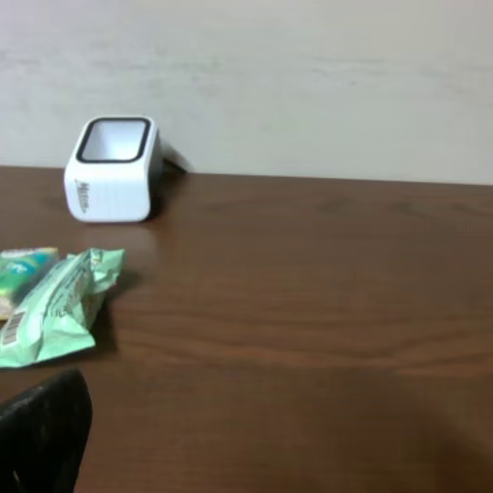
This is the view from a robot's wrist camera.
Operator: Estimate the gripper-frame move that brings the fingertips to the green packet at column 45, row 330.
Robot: left by 17.8 cm / down by 10.5 cm / forward by 17.3 cm
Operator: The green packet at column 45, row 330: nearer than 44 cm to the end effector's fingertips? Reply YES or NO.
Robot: YES
